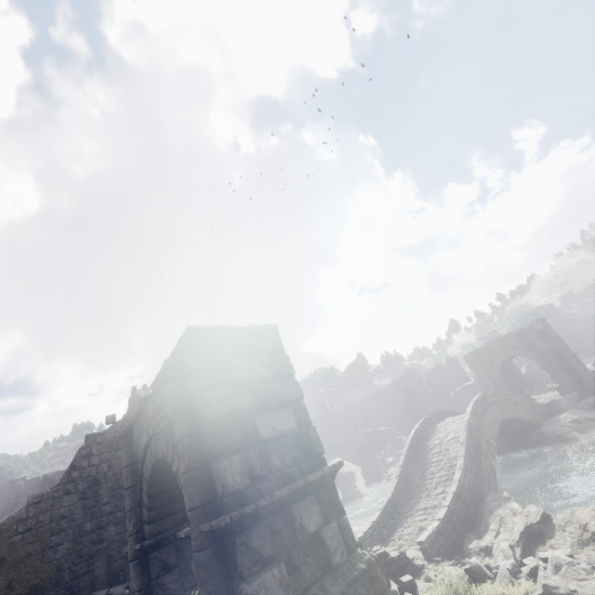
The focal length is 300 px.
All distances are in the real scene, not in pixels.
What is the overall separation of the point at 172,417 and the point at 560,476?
20590 mm

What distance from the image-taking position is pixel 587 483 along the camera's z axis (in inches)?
559

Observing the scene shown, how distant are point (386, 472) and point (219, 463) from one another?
3181cm

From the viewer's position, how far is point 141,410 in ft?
31.2

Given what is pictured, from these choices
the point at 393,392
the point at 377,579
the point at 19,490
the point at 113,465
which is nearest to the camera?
the point at 377,579

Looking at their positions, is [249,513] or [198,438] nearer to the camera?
[249,513]

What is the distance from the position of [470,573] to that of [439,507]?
21.6 ft

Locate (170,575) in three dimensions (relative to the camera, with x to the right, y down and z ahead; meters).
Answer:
(-3.59, 7.87, 8.41)

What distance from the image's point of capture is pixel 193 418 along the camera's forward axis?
6.38 metres

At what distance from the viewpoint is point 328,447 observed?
48.6 metres

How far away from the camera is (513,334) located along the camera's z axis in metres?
27.8

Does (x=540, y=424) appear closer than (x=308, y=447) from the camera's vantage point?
No

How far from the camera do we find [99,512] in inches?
494

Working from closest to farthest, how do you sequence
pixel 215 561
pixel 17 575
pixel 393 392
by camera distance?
pixel 215 561
pixel 17 575
pixel 393 392

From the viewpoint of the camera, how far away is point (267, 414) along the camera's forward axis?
6617mm

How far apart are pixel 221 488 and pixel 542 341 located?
1212 inches

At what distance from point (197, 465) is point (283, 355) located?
310 centimetres

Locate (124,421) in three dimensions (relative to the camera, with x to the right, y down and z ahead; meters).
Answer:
(-8.55, 6.12, 14.66)

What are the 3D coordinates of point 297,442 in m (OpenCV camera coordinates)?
(0.01, 3.27, 6.73)

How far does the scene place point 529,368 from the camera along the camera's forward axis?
40.9 meters

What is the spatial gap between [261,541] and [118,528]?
452 inches

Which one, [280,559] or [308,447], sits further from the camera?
[308,447]

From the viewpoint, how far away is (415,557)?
9688 millimetres
